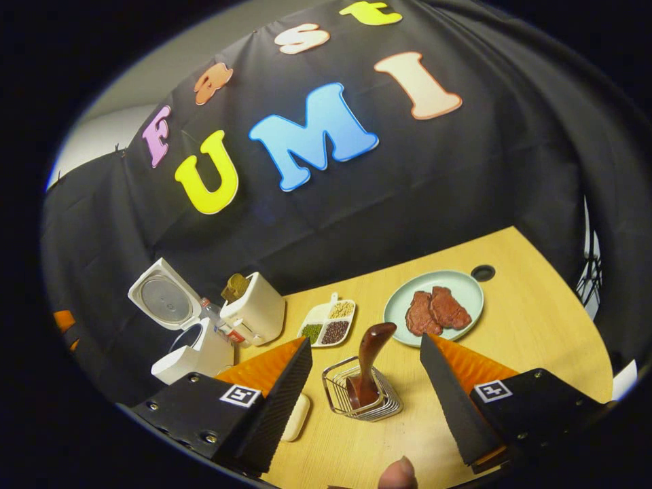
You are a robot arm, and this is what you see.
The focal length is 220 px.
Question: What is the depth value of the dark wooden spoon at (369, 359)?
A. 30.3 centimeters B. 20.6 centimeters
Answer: B

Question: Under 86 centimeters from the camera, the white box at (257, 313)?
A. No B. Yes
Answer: B

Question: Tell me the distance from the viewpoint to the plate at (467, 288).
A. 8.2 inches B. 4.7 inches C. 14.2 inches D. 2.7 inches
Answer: C

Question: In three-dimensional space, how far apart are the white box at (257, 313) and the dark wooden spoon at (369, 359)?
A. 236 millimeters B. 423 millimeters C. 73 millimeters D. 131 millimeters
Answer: B

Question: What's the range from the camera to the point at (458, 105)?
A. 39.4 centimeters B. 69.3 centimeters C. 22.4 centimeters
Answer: A

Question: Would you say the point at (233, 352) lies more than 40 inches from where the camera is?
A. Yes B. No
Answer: B

